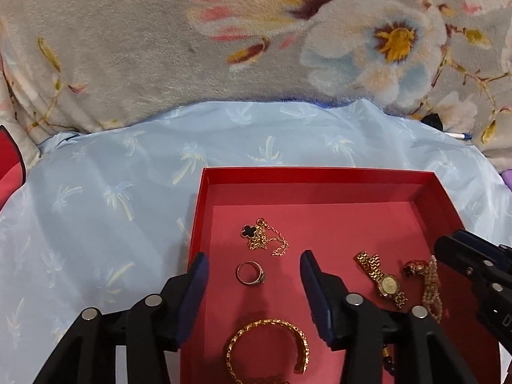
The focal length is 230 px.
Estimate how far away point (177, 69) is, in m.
0.254
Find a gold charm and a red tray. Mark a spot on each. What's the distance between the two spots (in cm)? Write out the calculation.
Gold charm: at (256, 234), depth ≈ 19.9 cm
Red tray: at (334, 212), depth ≈ 21.5 cm
Offset across the image ≈ 7.9 cm
Depth offset = 21.5 − 19.9 = 1.6 cm
Distance = √(offset across the image² + depth offset²) = √(7.9² + 1.6²) = 8.1 cm
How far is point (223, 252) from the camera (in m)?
0.188
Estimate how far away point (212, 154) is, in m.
0.245
